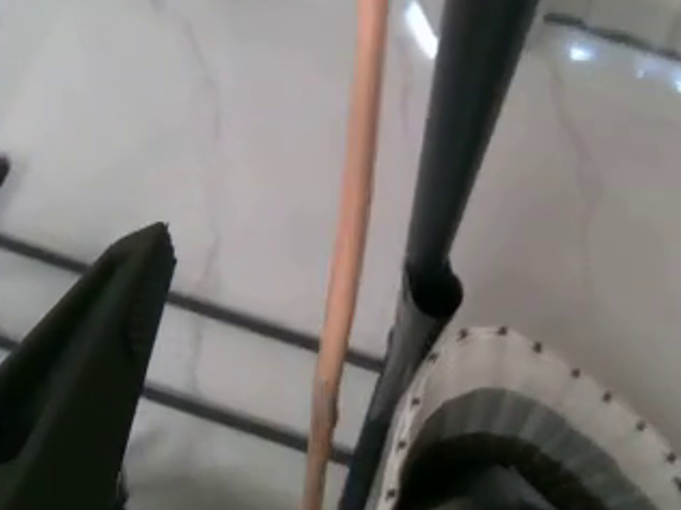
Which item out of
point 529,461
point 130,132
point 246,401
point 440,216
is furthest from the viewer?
point 130,132

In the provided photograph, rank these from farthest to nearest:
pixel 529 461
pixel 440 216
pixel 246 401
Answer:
1. pixel 246 401
2. pixel 529 461
3. pixel 440 216

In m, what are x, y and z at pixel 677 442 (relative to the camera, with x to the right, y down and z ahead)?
(0.503, 0.280, 1.017)

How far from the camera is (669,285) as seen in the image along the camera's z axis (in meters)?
1.087

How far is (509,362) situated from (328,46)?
29.16 inches

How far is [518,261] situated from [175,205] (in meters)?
0.556

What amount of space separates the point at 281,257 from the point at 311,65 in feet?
1.135

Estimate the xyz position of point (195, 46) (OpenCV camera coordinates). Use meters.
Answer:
(-0.251, -0.361, 1.238)

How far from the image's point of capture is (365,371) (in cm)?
106.1

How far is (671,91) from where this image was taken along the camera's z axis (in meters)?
1.186

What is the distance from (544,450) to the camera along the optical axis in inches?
33.99

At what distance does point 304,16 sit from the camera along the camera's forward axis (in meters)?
1.247

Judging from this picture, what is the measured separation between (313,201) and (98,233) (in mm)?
346

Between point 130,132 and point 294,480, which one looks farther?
point 130,132

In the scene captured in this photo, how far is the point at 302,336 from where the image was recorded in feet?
3.522

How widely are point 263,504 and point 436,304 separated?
30.19 inches

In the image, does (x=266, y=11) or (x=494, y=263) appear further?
(x=266, y=11)

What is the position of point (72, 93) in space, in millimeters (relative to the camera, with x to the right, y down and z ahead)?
(-452, -273, 1219)

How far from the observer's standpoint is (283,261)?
3.673ft

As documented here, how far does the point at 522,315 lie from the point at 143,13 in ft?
2.732

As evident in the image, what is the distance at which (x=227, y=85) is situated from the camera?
47.80 inches

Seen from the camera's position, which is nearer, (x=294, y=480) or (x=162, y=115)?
(x=294, y=480)

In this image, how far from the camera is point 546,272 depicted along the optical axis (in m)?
1.101
